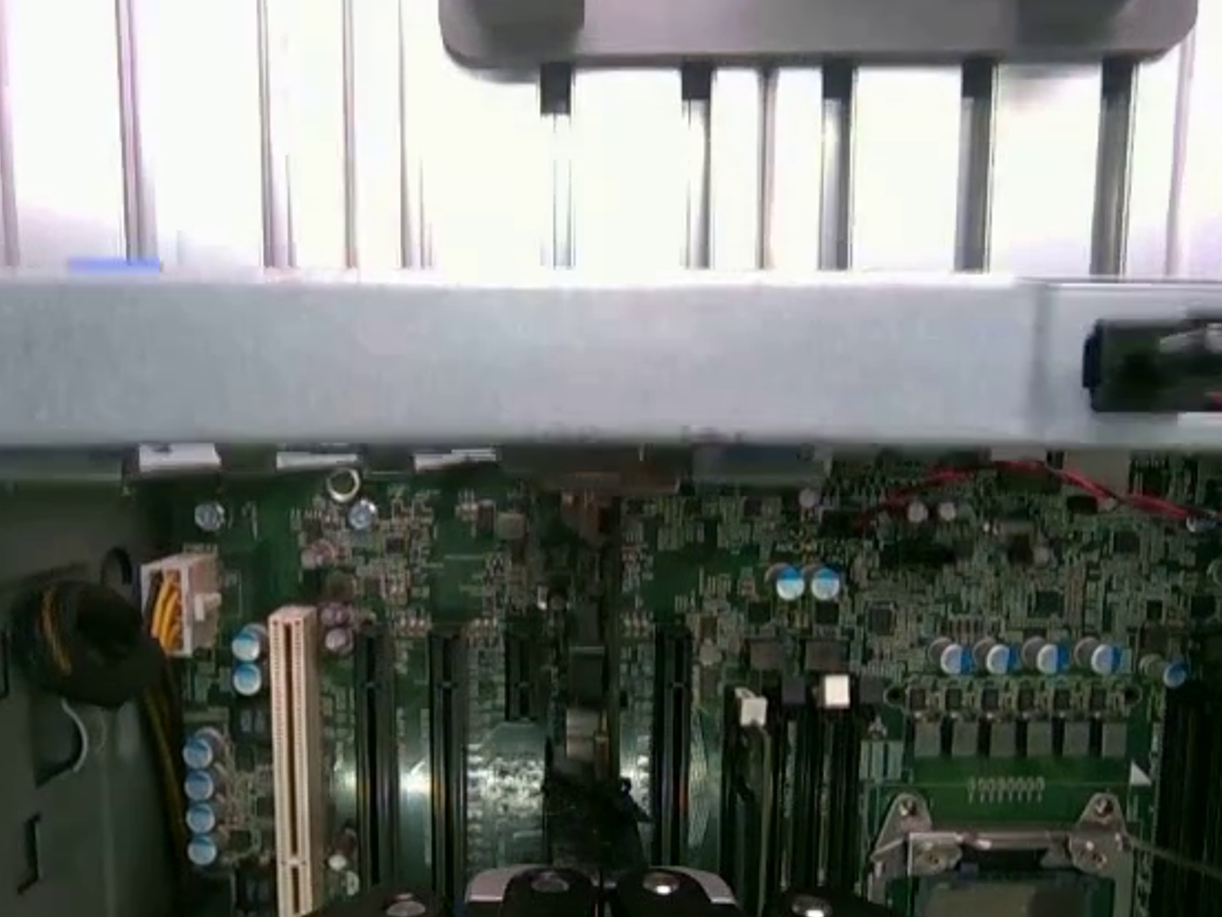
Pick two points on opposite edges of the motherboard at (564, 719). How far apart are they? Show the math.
True span ≈ 27.6 cm
Endpoints: (185, 714), (1175, 729)
Apparent span = √((1175 - 185)² + (729 - 714)²) = 990 px
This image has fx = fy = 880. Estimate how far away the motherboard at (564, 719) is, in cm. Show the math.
Depth = focal length · true span / apparent span = 880 · 27.6 / 990 = 24.5 cm
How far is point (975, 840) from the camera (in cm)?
24.0
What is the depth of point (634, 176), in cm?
24.6
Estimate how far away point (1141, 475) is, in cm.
23.5
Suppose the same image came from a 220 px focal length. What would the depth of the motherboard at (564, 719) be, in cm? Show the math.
Depth = focal length · true span / apparent span = 220 · 27.6 / 990 = 6.1 cm
